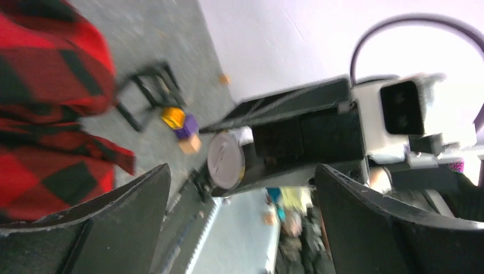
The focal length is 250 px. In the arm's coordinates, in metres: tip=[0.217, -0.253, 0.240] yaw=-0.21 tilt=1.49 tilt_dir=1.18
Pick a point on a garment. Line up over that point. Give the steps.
Garment: at (57, 85)
Where the gripper would land: (52, 200)
Error right in the image: about -0.068 m (measured in the arm's xy plane; from this camera angle, the point appears right of the landing spot)
Error up in the image: about 0.048 m
Image right, in the arm's axes = (cos(yaw), sin(yaw)) = (cos(-0.21), sin(-0.21)) = (0.978, -0.208)
Image up, in the arm's axes = (-sin(yaw), cos(yaw)) = (0.208, 0.978)
Move = error right * image right + error up * image up = -0.068 * (0.978, -0.208) + 0.048 * (0.208, 0.978) = (-0.057, 0.061) m
Goal = tip + move = (0.217, -0.253) + (-0.057, 0.061) = (0.160, -0.192) m
Length of the move = sqrt((-0.057)^2 + 0.061^2) = 0.083 m
Lined up to begin with (within 0.02 m)? 0.083 >= 0.02, so no
